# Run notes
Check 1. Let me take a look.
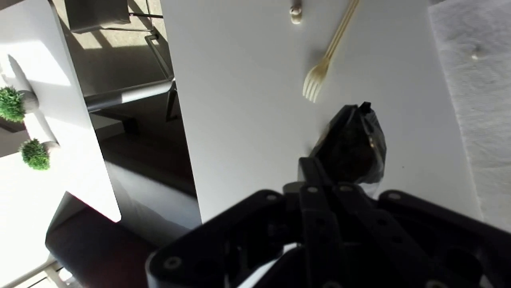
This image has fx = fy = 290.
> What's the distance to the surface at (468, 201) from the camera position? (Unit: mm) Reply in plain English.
It's about 327 mm away.
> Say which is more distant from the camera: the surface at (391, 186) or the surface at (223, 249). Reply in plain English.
The surface at (391, 186), I'd say.
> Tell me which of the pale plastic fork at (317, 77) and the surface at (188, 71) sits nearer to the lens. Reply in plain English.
Going with the pale plastic fork at (317, 77).
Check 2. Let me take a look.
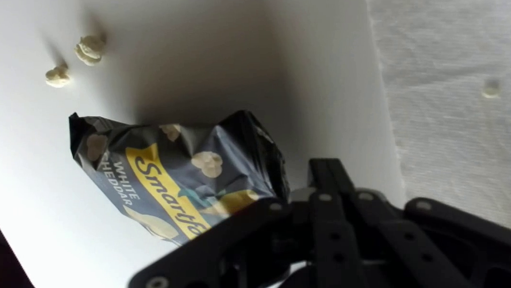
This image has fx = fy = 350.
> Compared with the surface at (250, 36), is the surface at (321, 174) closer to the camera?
Yes
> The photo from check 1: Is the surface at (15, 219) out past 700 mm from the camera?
Yes
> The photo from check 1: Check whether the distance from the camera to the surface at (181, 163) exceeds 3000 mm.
No
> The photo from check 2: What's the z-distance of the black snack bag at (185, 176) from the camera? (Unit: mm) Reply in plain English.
Around 193 mm.
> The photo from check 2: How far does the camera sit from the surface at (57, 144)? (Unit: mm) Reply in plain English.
Depth: 338 mm.
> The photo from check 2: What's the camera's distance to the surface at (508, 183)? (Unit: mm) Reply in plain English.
I'd estimate 171 mm.
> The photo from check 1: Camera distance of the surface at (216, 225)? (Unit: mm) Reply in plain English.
The depth is 102 mm.
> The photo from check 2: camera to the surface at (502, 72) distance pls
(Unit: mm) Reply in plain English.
About 154 mm from the camera.
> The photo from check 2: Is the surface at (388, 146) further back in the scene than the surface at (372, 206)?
Yes
